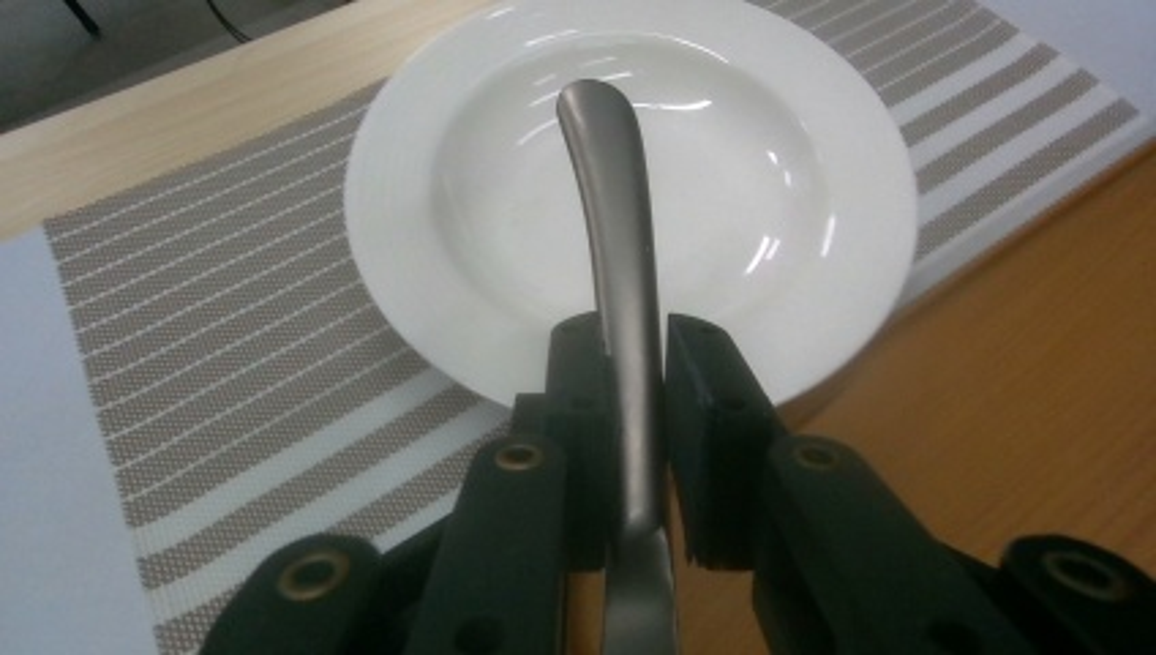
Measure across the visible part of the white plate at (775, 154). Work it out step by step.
Real span ≈ 20.5 cm
Edge pixels: (347, 203), (914, 198)
Apparent span = √((914 − 347)² + (203 − 198)²) = 567 px
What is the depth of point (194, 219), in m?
0.25
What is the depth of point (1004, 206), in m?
0.25
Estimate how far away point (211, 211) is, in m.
0.25
